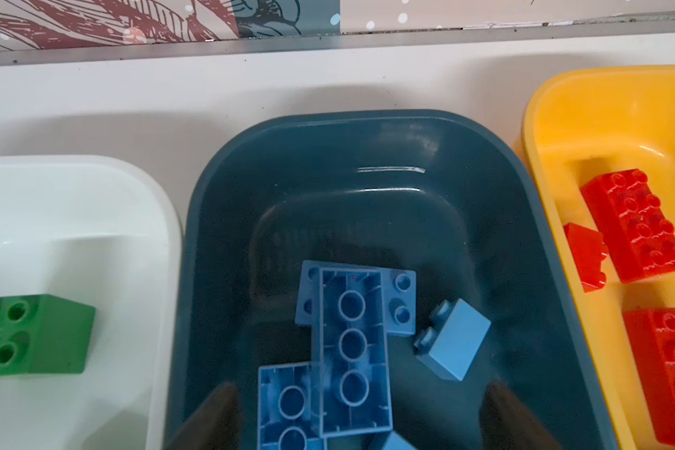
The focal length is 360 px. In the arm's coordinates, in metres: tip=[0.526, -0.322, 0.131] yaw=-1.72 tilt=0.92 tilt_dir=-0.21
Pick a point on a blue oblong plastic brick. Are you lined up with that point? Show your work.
Blue oblong plastic brick: pixel (351, 399)
Spot straight below the gripper: (340, 392)
Error right in the picture ≈ 0.005 m
Error up in the picture ≈ -0.002 m
Picture right, in the arm's axes = (cos(yaw), sin(yaw)) = (cos(-1.72), sin(-1.72)) = (-0.149, -0.989)
Picture up, in the arm's axes = (-sin(yaw), cos(yaw)) = (0.989, -0.149)
Move = error right × picture right + error up × picture up = 0.005 × (-0.149, -0.989) + (-0.002) × (0.989, -0.149) = (-0.003, -0.005) m
New position = tip + move = (0.526, -0.322) + (-0.003, -0.005) = (0.523, -0.327) m
Length of the move = √((-0.003)² + (-0.005)²) = 0.006 m
Lined up (within 0.02 m)? 0.006 < 0.02, so yes
